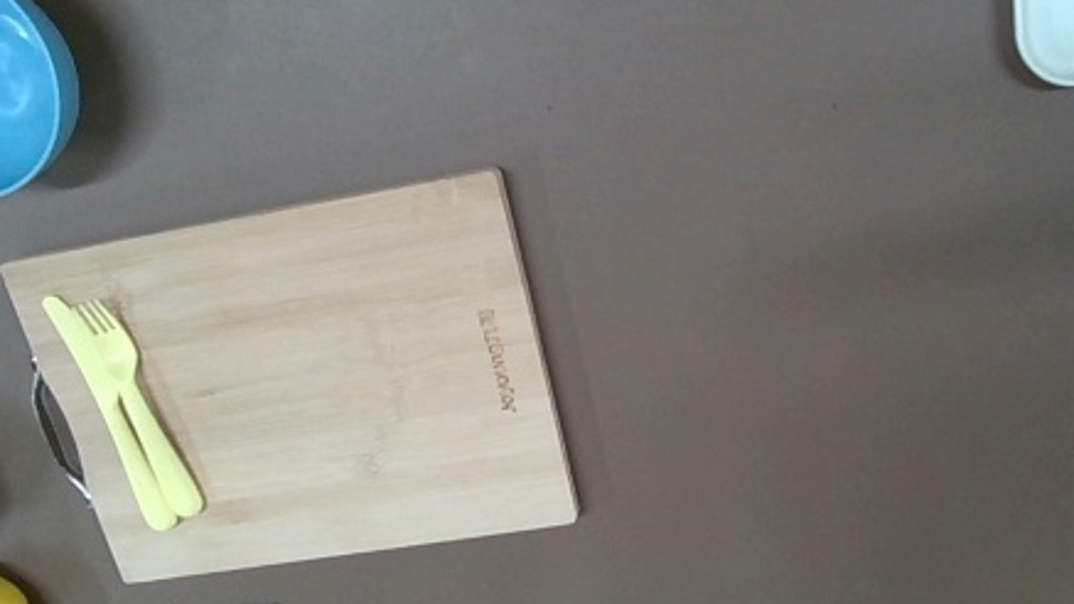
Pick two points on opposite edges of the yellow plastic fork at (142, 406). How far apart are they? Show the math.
Physical size ~ 15.5 cm
Edges: (92, 300), (193, 513)
Size in the image = sqrt((193 - 92)**2 + (513 - 300)**2) = 236 px
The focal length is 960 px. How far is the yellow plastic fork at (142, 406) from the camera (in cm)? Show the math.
Distance from the camera = focal length * physical size / size in the image = 960 * 15.5 / 236 = 63.1 cm
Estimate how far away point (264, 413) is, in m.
0.622
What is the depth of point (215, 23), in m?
0.561
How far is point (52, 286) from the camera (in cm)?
60.3
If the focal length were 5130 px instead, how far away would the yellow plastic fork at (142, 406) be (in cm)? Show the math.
Distance from the camera = focal length * physical size / size in the image = 5130 * 15.5 / 236 = 336.9 cm
